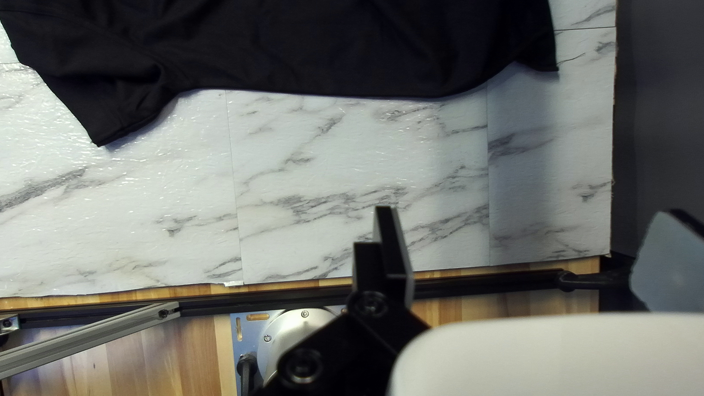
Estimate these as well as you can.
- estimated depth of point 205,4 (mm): 502
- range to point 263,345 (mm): 553
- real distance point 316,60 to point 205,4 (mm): 137
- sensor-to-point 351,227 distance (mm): 554
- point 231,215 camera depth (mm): 539
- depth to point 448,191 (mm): 560
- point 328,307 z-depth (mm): 545
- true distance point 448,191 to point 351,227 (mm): 127
